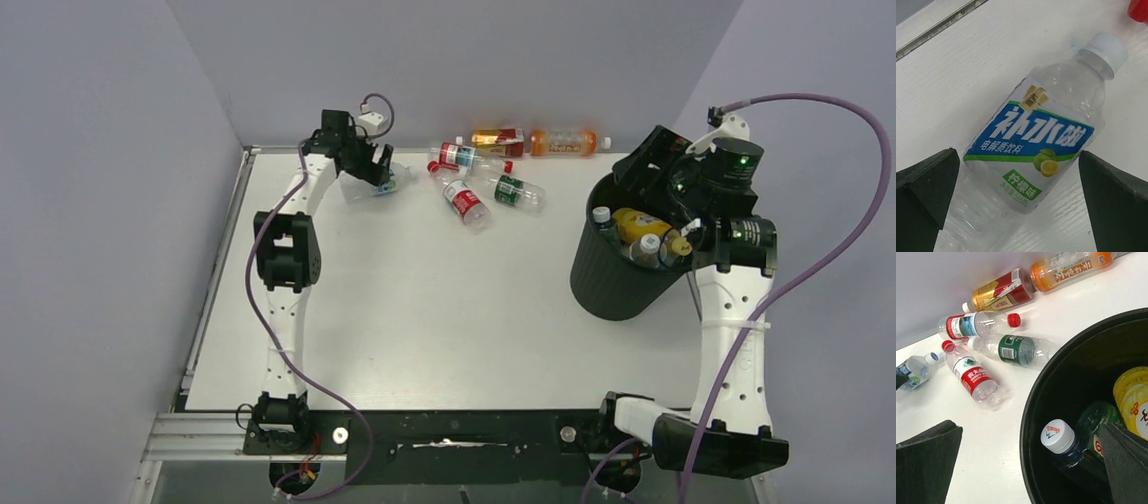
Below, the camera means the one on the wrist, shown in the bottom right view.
The bin at column 1039, row 399 lies ahead of the gripper tips, along the gripper axis, by 8.3 cm.
